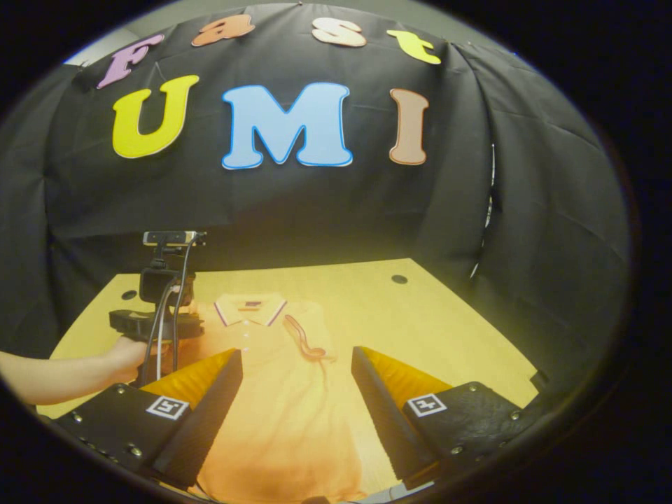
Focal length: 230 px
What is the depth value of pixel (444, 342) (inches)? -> Close to 17 inches.
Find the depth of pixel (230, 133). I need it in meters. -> Maybe 0.48 meters.
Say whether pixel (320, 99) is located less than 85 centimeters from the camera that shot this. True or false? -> true
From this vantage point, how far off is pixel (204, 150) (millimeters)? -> The depth is 474 millimeters.
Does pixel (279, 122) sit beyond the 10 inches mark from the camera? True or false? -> true
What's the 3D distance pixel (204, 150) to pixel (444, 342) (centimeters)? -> Straight line: 82 centimeters.
